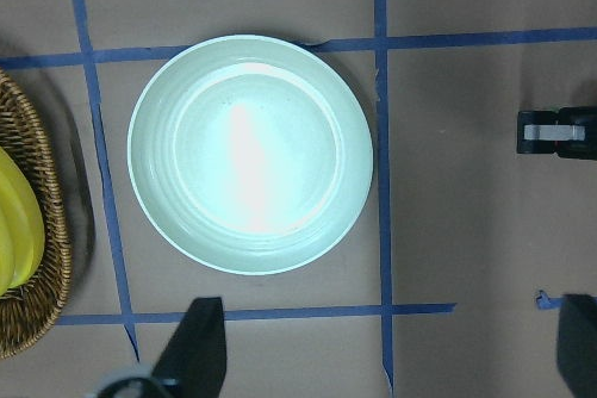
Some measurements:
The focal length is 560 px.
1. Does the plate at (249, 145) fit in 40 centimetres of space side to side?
yes
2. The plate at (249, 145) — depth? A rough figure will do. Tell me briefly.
The z-distance from the camera to the plate at (249, 145) is 46 centimetres.
